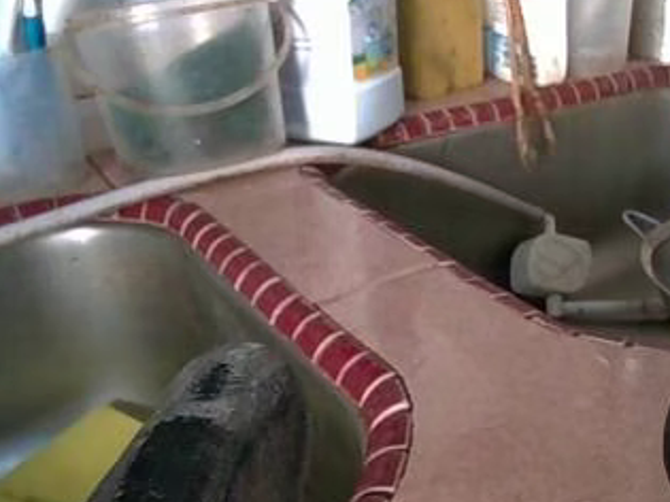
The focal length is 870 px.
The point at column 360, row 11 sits 53 cm from the camera.
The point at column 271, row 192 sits 49 cm from the camera.
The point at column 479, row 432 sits 27 cm from the camera.
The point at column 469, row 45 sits 64 cm from the camera.
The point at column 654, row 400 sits 27 cm from the camera.
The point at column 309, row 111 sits 55 cm from the camera.
